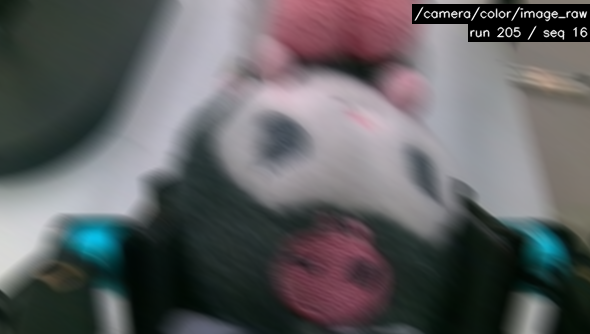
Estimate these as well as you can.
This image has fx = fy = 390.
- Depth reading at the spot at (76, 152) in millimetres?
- around 255 millimeters
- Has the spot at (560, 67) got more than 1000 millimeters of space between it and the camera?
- yes
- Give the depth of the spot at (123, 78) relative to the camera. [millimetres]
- around 280 millimeters
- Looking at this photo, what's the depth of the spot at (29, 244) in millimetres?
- around 221 millimeters
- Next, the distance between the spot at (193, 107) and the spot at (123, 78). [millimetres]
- around 55 millimeters
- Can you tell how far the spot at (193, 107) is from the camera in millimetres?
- around 290 millimeters
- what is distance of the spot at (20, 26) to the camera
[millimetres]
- around 326 millimeters
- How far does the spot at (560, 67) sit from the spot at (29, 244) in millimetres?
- around 1516 millimeters
